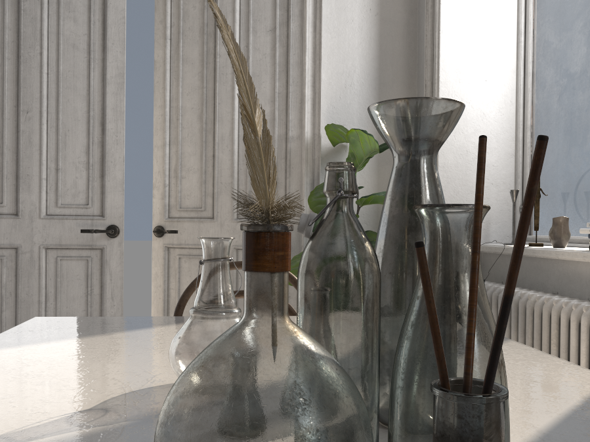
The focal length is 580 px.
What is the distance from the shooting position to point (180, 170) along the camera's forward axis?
3846mm

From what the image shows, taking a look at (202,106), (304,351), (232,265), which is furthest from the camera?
(202,106)

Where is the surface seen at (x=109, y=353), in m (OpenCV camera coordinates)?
(-0.34, 0.24, 1.06)

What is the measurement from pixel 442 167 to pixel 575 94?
2.48 ft

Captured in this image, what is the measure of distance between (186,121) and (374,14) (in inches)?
54.2

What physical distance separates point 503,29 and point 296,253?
1.76m

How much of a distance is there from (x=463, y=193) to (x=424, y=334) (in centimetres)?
300

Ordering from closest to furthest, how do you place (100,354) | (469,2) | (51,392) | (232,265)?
1. (51,392)
2. (100,354)
3. (232,265)
4. (469,2)

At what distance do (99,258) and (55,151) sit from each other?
2.25ft

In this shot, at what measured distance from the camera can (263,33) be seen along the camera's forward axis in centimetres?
371

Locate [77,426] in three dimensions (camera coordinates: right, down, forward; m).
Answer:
(-0.25, 0.24, 0.67)

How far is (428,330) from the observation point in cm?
47

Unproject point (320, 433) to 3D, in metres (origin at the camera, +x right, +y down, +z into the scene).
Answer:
(0.02, 0.13, 0.36)

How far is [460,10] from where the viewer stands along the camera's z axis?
334cm

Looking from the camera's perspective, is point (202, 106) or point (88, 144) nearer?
point (88, 144)

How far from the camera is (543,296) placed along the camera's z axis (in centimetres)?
243

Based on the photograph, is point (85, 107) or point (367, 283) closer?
point (367, 283)

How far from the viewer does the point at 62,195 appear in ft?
11.3

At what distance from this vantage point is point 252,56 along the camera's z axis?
372 centimetres

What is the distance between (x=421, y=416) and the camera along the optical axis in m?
0.46

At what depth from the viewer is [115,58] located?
3475 millimetres

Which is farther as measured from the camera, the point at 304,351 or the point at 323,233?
the point at 323,233

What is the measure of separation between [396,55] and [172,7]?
151 centimetres
